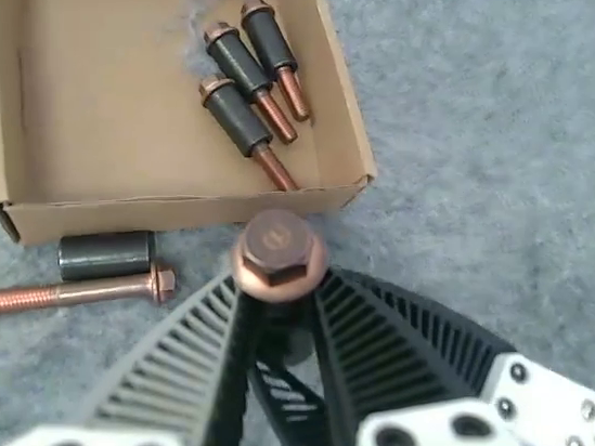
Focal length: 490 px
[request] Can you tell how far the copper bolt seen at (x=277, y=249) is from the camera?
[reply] From where the picture was taken, the copper bolt seen at (x=277, y=249) is about 11.3 centimeters away.
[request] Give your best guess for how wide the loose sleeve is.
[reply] The width of the loose sleeve is 1.8 centimeters.
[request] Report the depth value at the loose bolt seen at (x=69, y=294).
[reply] The depth at the loose bolt seen at (x=69, y=294) is 20.2 centimeters.
